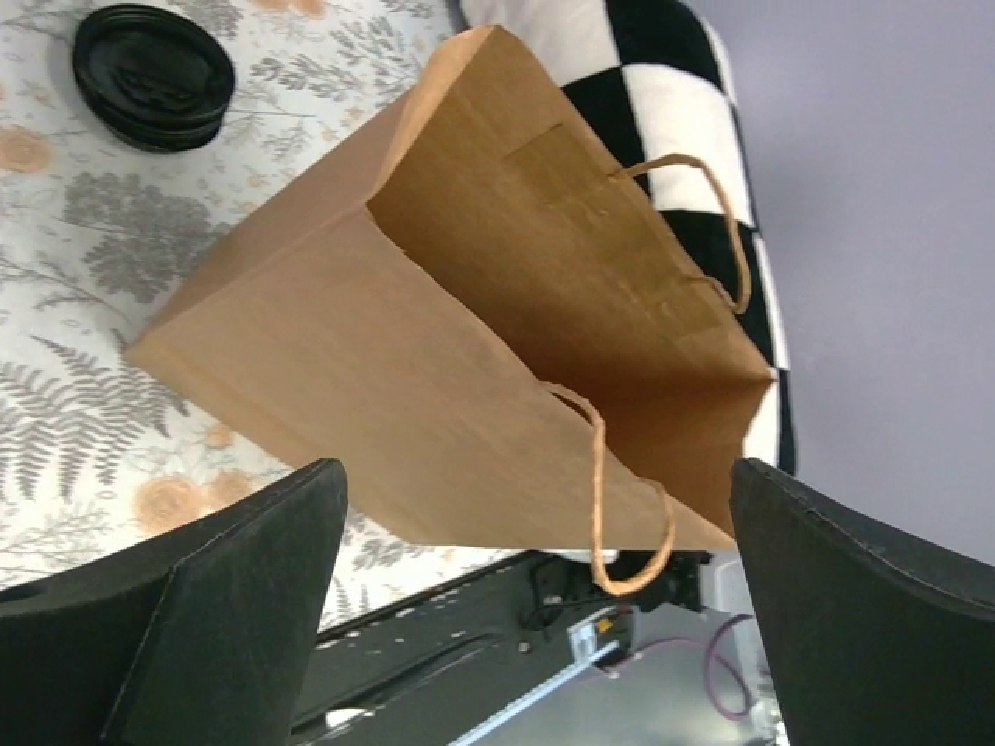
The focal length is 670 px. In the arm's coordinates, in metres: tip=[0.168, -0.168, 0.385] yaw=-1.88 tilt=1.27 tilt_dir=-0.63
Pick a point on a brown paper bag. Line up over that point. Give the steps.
Brown paper bag: pixel (457, 271)
Going straight down, the gripper lands at: (92, 520)
Error right in the picture ≈ 0.142 m
Error up in the picture ≈ 0.160 m
Picture right, in the arm's axes = (cos(yaw), sin(yaw)) = (cos(-1.88), sin(-1.88)) = (-0.304, -0.953)
Picture up, in the arm's axes = (-sin(yaw), cos(yaw)) = (0.953, -0.304)
Move = error right · picture right + error up · picture up = 0.142 · (-0.304, -0.953) + 0.160 · (0.953, -0.304) = (0.109, -0.184) m
Goal = tip + move = (0.168, -0.168) + (0.109, -0.184) = (0.277, -0.352) m
Distance to move = √(0.109² + (-0.184)²) = 0.214 m
Lined up to begin with (within 0.02 m)? 0.214 ≥ 0.02, so no
